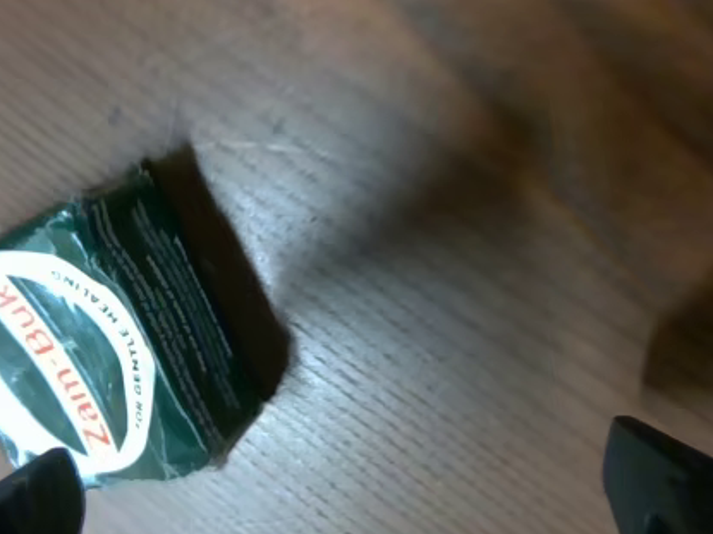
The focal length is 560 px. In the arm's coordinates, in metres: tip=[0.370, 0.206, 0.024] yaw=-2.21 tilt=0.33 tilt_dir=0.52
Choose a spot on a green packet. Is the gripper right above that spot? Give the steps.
Green packet: at (71, 313)
Going straight down, the gripper lands at: (367, 390)
Offset right in the picture: about -0.057 m
Offset up in the picture: about 0.020 m
Picture right, in the arm's axes = (cos(yaw), sin(yaw)) = (cos(-2.21), sin(-2.21)) = (-0.597, -0.803)
Picture up, in the arm's axes = (-sin(yaw), cos(yaw)) = (0.803, -0.597)
Move = offset right * picture right + offset up * picture up = -0.057 * (-0.597, -0.803) + 0.020 * (0.803, -0.597) = (0.050, 0.034) m
New position = tip + move = (0.370, 0.206) + (0.050, 0.034) = (0.420, 0.240) m
Distance to move = sqrt(0.050^2 + 0.034^2) = 0.060 m
Lined up (within 0.02 m)? 0.060 >= 0.02, so no
